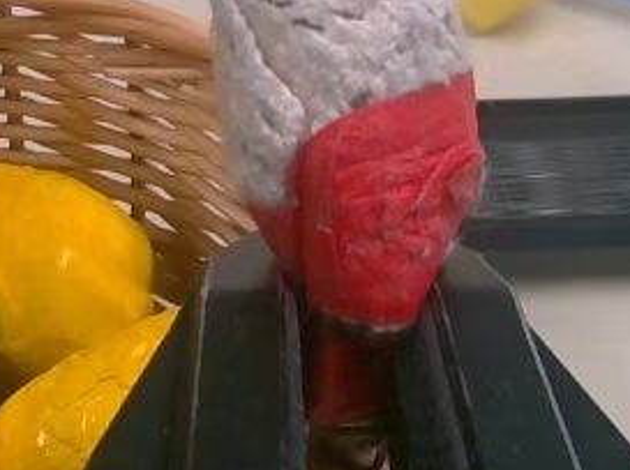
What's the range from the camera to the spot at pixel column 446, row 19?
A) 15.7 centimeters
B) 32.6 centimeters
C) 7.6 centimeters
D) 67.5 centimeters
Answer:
C) 7.6 centimeters
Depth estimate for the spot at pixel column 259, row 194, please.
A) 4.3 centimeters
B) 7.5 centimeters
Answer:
B) 7.5 centimeters
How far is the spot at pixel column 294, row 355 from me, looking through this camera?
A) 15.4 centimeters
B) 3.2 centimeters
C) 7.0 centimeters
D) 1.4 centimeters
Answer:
C) 7.0 centimeters
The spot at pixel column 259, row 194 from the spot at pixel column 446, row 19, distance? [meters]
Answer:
0.021 meters
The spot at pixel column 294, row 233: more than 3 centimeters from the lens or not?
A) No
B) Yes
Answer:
B) Yes
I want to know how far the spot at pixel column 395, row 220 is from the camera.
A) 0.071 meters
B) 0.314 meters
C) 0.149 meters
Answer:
A) 0.071 meters
